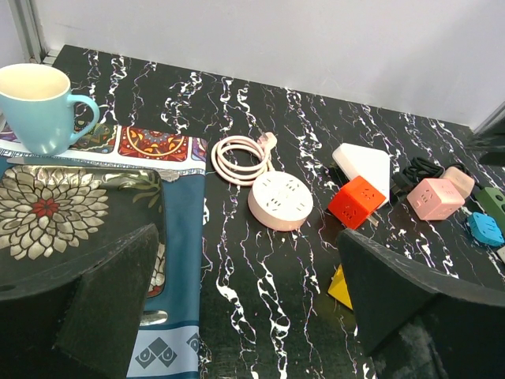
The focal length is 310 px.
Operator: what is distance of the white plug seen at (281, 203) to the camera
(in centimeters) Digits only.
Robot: 47.1
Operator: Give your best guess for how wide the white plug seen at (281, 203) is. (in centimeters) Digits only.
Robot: 9.5
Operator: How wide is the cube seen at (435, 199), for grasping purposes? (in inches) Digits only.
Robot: 3.3
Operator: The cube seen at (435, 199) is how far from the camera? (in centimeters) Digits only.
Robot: 55.1
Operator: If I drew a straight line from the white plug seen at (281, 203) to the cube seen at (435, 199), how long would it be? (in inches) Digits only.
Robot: 11.7
